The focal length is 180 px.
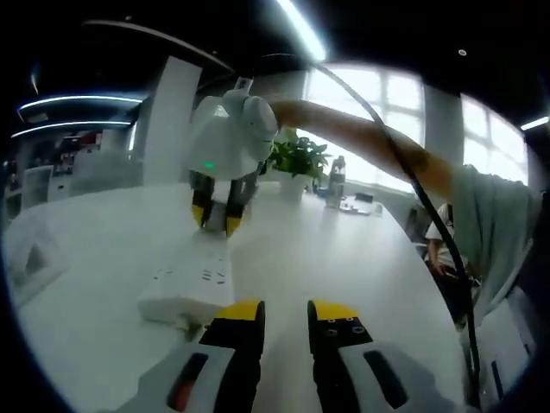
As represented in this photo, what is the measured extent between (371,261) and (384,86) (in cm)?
256.7

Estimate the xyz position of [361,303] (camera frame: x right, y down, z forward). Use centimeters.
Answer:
(10.6, 11.9, 18.6)

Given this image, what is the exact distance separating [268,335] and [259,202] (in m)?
0.55

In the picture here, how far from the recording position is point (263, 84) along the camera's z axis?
2.44 meters

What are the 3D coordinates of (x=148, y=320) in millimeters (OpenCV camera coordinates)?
(-117, 100, 112)

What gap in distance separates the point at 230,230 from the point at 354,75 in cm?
270.7

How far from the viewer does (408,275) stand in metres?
0.26

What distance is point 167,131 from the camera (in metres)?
2.28

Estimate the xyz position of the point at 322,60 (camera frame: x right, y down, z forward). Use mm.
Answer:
(666, -2154, 1999)

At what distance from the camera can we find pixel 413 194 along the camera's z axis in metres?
1.80

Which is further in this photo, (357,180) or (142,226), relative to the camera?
(357,180)

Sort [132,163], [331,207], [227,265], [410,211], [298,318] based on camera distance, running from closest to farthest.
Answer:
[298,318] < [227,265] < [331,207] < [410,211] < [132,163]

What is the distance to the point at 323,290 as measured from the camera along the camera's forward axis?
212mm

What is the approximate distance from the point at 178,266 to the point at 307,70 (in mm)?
2921

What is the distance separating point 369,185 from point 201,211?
2.20 metres

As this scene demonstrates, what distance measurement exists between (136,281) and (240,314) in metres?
0.16

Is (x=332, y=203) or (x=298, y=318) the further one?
(x=332, y=203)

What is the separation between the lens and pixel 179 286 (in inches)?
5.45

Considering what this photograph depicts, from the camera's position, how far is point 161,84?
1.88m

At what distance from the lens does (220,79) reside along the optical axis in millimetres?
2600

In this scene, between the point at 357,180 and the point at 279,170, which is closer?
the point at 279,170

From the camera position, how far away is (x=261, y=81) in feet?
8.06

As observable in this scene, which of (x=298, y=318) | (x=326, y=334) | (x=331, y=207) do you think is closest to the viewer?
(x=326, y=334)
